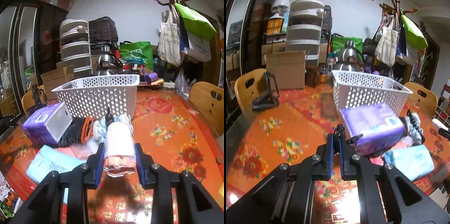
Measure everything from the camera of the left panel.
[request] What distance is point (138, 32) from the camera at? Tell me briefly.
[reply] Its depth is about 115 centimetres.
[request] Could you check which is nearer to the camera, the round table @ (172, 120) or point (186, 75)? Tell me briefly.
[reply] the round table @ (172, 120)
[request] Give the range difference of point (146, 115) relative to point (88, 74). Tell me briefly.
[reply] Around -40 centimetres, I think.
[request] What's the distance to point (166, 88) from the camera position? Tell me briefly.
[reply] It's 64 centimetres away.
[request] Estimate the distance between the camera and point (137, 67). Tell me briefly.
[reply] Around 107 centimetres.
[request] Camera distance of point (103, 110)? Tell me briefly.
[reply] Around 31 centimetres.
